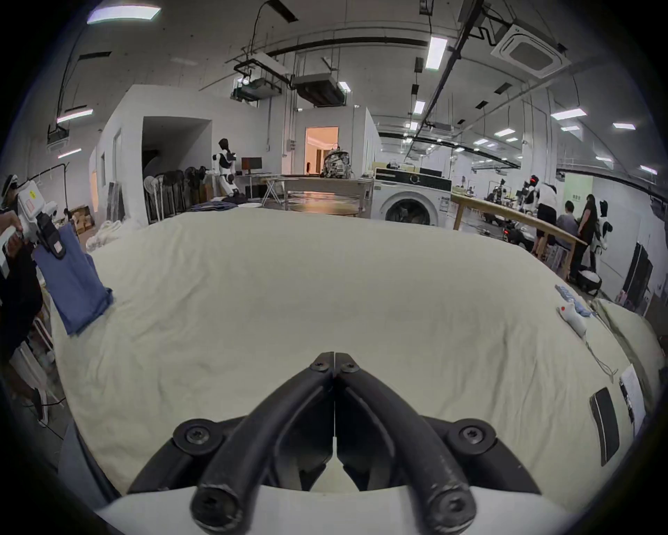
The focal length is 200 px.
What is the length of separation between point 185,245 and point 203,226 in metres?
0.207

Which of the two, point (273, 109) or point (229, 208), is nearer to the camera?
point (229, 208)

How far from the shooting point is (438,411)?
0.167 meters

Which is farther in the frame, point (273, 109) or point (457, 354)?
point (273, 109)

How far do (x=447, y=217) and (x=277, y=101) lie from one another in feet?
21.255

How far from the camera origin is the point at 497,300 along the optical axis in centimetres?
35.3

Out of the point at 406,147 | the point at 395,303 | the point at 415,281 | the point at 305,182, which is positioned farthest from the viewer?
the point at 406,147

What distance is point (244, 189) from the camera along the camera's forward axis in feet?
16.945

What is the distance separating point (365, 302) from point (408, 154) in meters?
8.544

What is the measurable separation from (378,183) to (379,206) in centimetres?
17.9

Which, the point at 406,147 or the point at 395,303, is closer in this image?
the point at 395,303

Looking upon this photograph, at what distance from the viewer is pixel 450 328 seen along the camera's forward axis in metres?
0.287

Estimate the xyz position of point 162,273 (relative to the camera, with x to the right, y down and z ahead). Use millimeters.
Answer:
(-431, 14, 377)

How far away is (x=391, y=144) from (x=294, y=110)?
4102mm

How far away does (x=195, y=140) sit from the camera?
146.99 inches

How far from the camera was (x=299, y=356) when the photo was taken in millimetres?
240

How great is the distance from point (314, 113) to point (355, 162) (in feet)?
7.468

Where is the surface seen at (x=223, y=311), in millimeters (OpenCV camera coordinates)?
(-190, 76, 303)

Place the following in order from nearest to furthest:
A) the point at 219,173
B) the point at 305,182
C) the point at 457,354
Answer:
1. the point at 457,354
2. the point at 305,182
3. the point at 219,173

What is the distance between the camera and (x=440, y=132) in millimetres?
6175

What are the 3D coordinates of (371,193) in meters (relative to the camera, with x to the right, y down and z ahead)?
(0.286, -0.566, 1.438)

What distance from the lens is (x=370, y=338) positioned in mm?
274

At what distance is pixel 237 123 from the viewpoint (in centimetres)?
424.2
